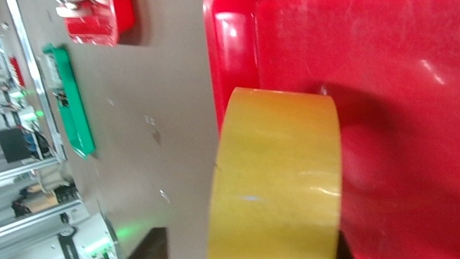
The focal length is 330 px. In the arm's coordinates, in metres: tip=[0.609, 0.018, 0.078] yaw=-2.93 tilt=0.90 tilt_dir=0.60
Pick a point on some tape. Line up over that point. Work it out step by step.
Tape: at (274, 210)
Going straight down, the gripper lands at: (346, 181)
Offset right in the picture ≈ 0.028 m, after correcting for the viewing angle (in raw pixels, the point is left of the landing spot)
Offset up in the picture ≈ 0.041 m, after correcting for the viewing angle (in raw pixels, the point is below the landing spot)
Picture right, in the arm's axes = (cos(yaw), sin(yaw)) = (cos(-2.93), sin(-2.93)) = (-0.978, -0.210)
Picture up, in the arm's axes = (-sin(yaw), cos(yaw)) = (0.210, -0.978)
Move = offset right * picture right + offset up * picture up = 0.028 * (-0.978, -0.210) + 0.041 * (0.210, -0.978) = (-0.019, -0.046) m
Target = tip + move = (0.609, 0.018) + (-0.019, -0.046) = (0.590, -0.028) m
Distance to move = sqrt((-0.019)^2 + (-0.046)^2) = 0.050 m
Lined up before the move (within 0.02 m)? 0.050 >= 0.02, so no
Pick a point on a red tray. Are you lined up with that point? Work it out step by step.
Red tray: at (405, 19)
Going straight down, the gripper lands at: (346, 181)
Offset right in the picture ≈ 0.024 m
Offset up in the picture ≈ 0.103 m
Picture right, in the arm's axes = (cos(yaw), sin(yaw)) = (cos(-2.93), sin(-2.93)) = (-0.978, -0.210)
Picture up, in the arm's axes = (-sin(yaw), cos(yaw)) = (0.210, -0.978)
Move = offset right * picture right + offset up * picture up = 0.024 * (-0.978, -0.210) + 0.103 * (0.210, -0.978) = (-0.002, -0.106) m
Target = tip + move = (0.609, 0.018) + (-0.002, -0.106) = (0.607, -0.088) m
Distance to move = sqrt((-0.002)^2 + (-0.106)^2) = 0.106 m
Lined up (within 0.02 m)? 0.106 >= 0.02, so no
